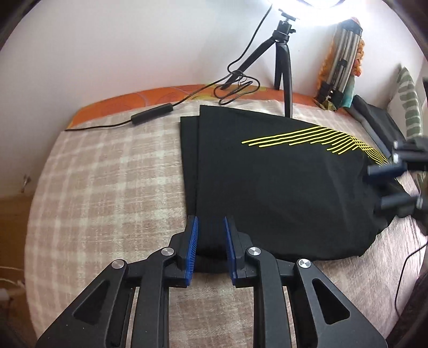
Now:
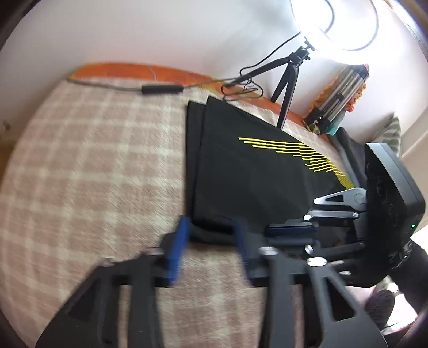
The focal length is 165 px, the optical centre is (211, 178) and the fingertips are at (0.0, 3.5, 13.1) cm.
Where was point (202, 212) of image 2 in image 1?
[207, 240]
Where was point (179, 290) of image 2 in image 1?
[190, 320]
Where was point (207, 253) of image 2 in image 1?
[219, 282]
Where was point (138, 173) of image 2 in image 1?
[137, 209]
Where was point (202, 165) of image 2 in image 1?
[201, 186]
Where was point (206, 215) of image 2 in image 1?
[211, 243]
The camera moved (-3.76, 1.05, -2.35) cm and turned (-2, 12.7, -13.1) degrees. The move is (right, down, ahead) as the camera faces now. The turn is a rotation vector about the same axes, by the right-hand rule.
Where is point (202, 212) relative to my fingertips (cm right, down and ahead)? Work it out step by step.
Same point in image 1: (207, 240)
Lens distortion: small
Without the rotation = (207, 240) rotated by (2, -12.7, 13.1) degrees = (156, 229)
Disparity in x = 156 - 202 = -46 px
Pixels from centre = 156 - 211 = -55 px
Depth = (focal length * move right - pixels from centre * move ahead) / disparity = (165 * (-3.76) - (-55) * (-2.35)) / (-46) = (-620.4 - 129.25) / (-46) = -749.65 / (-46) = 16.3 cm
Right of the camera = (x - centre x) * depth / focal length = (202 - 211) * 16.3 / 165 = -0.9 cm
Down from the camera = (y - centre y) * depth / focal length = (212 - 178) * 16.3 / 165 = 3.4 cm
From the fingertips = (right, down, depth) - fingertips = (-0.9, 3.4, 16.3) - (0.0, 3.5, 13.1) = (-0.9, -0.1, 3.2) cm
Between the fingers? no
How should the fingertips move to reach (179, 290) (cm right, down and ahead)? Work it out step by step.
Same point in image 1: (190, 320)
Lens distortion: too large to triangulate
Estimated depth ~ 12.0 cm
Right of the camera ~ -2.8 cm
Down from the camera ~ 9.9 cm
From the fingertips = (right, down, depth) - fingertips = (-2.8, 9.9, 12.0) - (0.0, 3.5, 13.1) = (-2.8, 6.4, -1.1) cm
Between the fingers? no
